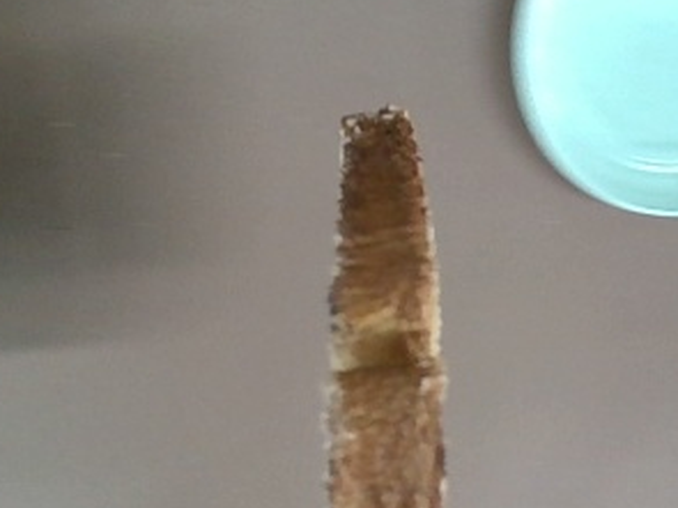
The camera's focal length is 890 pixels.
> When you look at this photo, can you tell me which of the two, pixel (578, 19) or the slice at (389, 449), is positioned farther away from the camera that took it? Tell me briefly.
Pixel (578, 19) sits farther back.
> From the camera's point of view, is pixel (83, 21) or pixel (272, 290) farther away? Tell me briefly.
Pixel (272, 290) is deeper.
> What distance is there between the slice at (389, 449) and pixel (433, 99)? Tell me briefly.
Best guess: 37.7 centimeters.
> Give me the range from the camera to pixel (424, 26). Tell me briefly.
About 45.0 centimeters.
